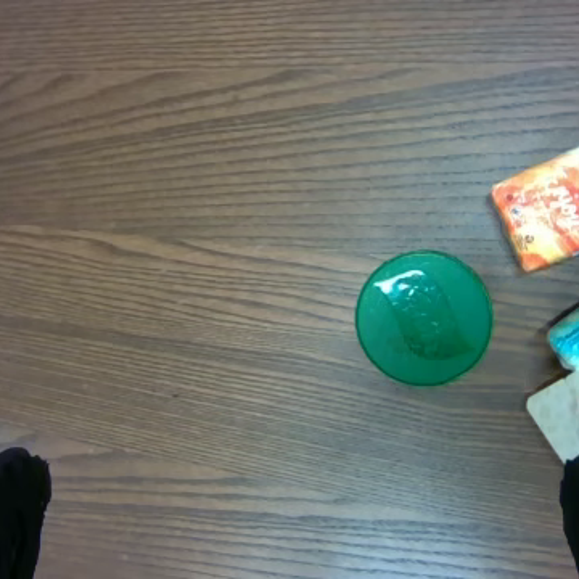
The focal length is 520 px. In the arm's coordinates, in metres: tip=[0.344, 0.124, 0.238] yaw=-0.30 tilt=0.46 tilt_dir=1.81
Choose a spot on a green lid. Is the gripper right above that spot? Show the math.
Green lid: pixel (423, 316)
Going straight down, the gripper lands at: (397, 348)
Gap right in the image ≈ 0.013 m
Gap up in the image ≈ 0.016 m
Image right, in the arm's axes = (cos(yaw), sin(yaw)) = (cos(-0.30), sin(-0.30)) = (0.955, -0.296)
Image up, in the arm's axes = (-sin(yaw), cos(yaw)) = (0.296, 0.955)
Move = gap right × image right + gap up × image up = 0.013 × (0.955, -0.296) + 0.016 × (0.296, 0.955) = (0.017, 0.011) m
Goal = tip + move = (0.344, 0.124) + (0.017, 0.011) = (0.361, 0.135) m
Length of the move = √(0.017² + 0.011²) = 0.02025 m
Lined up (within 0.02 m)? 0.02025 ≥ 0.02, so no
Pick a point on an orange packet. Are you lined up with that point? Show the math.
Orange packet: pixel (578, 201)
Going straight down, the gripper lands at: (397, 348)
Gap right in the image ≈ 0.091 m
Gap up in the image ≈ 0.075 m
Image right, in the arm's axes = (cos(yaw), sin(yaw)) = (cos(-0.30), sin(-0.30)) = (0.955, -0.296)
Image up, in the arm's axes = (-sin(yaw), cos(yaw)) = (0.296, 0.955)
Move = gap right × image right + gap up × image up = 0.091 × (0.955, -0.296) + 0.075 × (0.296, 0.955) = (0.109, 0.045) m
Goal = tip + move = (0.344, 0.124) + (0.109, 0.045) = (0.453, 0.169) m
Length of the move = √(0.109² + 0.045²) = 0.118 m
Lined up (within 0.02 m)? 0.118 ≥ 0.02, so no
